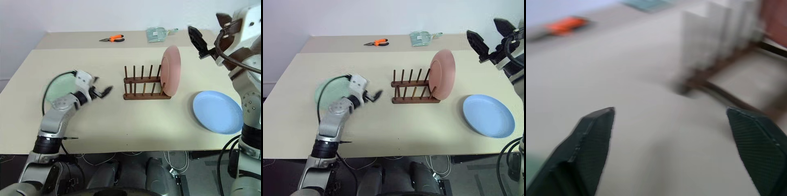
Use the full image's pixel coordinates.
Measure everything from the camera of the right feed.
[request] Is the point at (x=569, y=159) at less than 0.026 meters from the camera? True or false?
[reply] False.
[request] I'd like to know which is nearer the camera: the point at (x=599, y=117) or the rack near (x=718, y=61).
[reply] The point at (x=599, y=117).
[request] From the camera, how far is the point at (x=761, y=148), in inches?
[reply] Approx. 3 inches.
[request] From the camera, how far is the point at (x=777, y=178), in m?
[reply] Approx. 0.06 meters.
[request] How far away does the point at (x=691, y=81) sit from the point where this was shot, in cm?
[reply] Approx. 22 centimeters.
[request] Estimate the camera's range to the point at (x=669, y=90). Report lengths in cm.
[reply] Approx. 22 centimeters.
